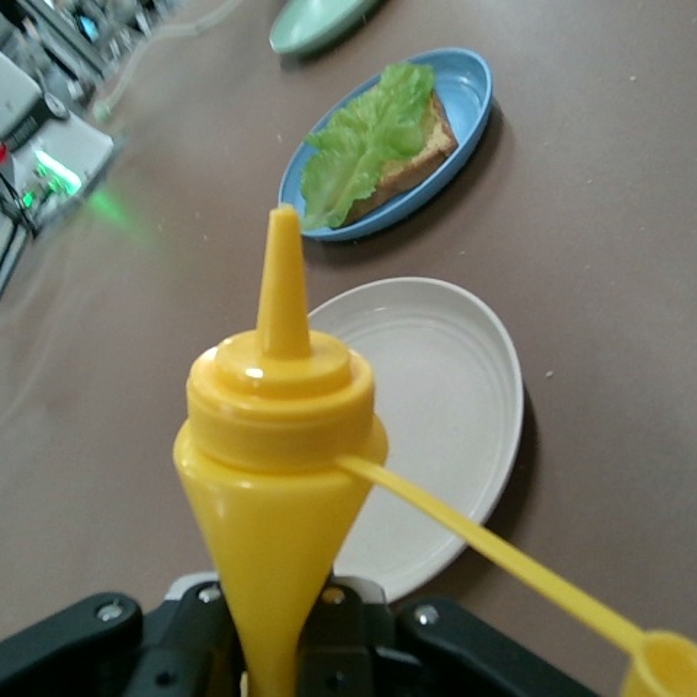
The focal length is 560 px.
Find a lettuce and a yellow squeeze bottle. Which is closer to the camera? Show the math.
Lettuce: at (378, 129), depth ≈ 43.7 cm
Yellow squeeze bottle: at (279, 398), depth ≈ 10.1 cm
Comparison: 10.1 < 43.7
Closer to the camera: yellow squeeze bottle
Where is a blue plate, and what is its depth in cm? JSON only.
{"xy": [462, 73], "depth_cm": 45.1}
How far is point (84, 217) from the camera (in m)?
0.918
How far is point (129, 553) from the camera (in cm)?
39.9
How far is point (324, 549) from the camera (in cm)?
10.6
